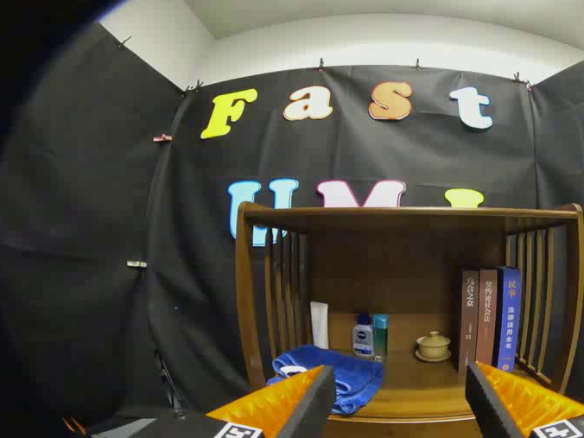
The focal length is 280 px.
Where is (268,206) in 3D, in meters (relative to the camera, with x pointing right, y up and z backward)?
(-0.105, 0.064, -1.220)

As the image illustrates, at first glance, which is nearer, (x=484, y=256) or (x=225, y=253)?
(x=484, y=256)

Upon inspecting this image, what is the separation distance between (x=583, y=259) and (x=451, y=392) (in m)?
0.356

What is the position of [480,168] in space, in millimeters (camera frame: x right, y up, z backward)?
(758, 272, -973)

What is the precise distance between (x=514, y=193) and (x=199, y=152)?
4.944ft

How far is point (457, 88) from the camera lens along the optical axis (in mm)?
1091

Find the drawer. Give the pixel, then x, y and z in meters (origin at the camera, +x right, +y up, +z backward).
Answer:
(409, 431), at (0.142, -0.378, -0.292)

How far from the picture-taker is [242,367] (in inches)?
44.55

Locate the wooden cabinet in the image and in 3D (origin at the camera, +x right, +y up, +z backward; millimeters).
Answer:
(409, 316), at (287, -288, -636)

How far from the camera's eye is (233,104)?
1.428 meters

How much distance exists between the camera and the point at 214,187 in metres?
1.313

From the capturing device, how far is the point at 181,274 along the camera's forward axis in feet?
4.189

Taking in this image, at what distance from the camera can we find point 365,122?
1.180m

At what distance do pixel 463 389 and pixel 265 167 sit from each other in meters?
1.180

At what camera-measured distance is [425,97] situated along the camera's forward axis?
112.7cm

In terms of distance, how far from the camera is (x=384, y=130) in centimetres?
114.4

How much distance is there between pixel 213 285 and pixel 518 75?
2.002 meters

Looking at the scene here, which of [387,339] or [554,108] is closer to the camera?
[387,339]

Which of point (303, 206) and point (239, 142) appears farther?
point (239, 142)
